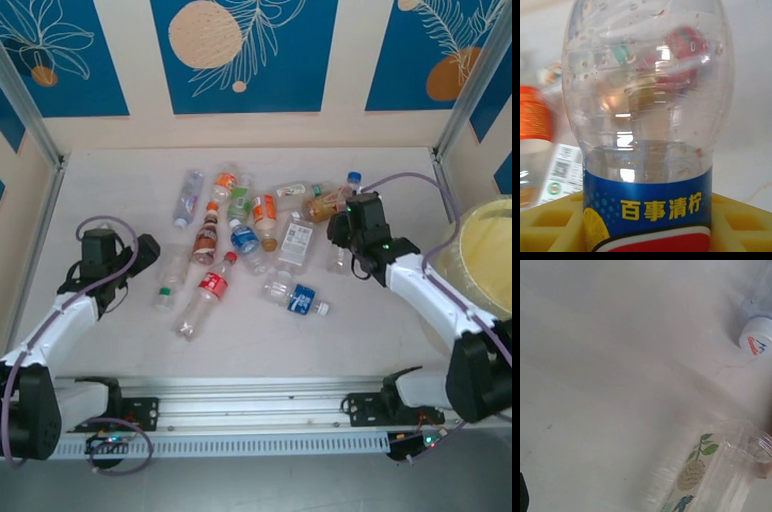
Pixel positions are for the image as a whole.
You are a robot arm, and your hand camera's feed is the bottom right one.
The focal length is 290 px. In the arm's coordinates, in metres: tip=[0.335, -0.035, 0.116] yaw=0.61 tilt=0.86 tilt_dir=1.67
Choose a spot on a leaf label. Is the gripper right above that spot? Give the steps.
Leaf label: at (689, 480)
Going straight down, the gripper lands at: (588, 474)
Error right in the image ≈ 0.052 m
Error up in the image ≈ -0.004 m
Image right, in the arm's axes = (cos(yaw), sin(yaw)) = (cos(0.61), sin(0.61)) = (0.820, 0.573)
Image up, in the arm's axes = (-sin(yaw), cos(yaw)) = (-0.573, 0.820)
Move = error right × image right + error up × image up = 0.052 × (0.820, 0.573) + (-0.004) × (-0.573, 0.820) = (0.045, 0.027) m
New position = tip + move = (0.335, -0.035) + (0.045, 0.027) = (0.380, -0.008) m
Distance to move = √(0.045² + 0.027²) = 0.052 m
Lined up (within 0.02 m)? 0.052 ≥ 0.02, so no
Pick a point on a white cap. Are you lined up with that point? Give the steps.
White cap: at (762, 337)
Going straight down, the gripper lands at: (588, 474)
Error right in the image ≈ 0.117 m
Error up in the image ≈ 0.099 m
Image right, in the arm's axes = (cos(yaw), sin(yaw)) = (cos(0.61), sin(0.61)) = (0.820, 0.573)
Image up, in the arm's axes = (-sin(yaw), cos(yaw)) = (-0.573, 0.820)
Move = error right × image right + error up × image up = 0.117 × (0.820, 0.573) + 0.099 × (-0.573, 0.820) = (0.039, 0.148) m
New position = tip + move = (0.335, -0.035) + (0.039, 0.148) = (0.374, 0.113) m
Distance to move = √(0.039² + 0.148²) = 0.153 m
Lined up (within 0.02 m)? 0.153 ≥ 0.02, so no
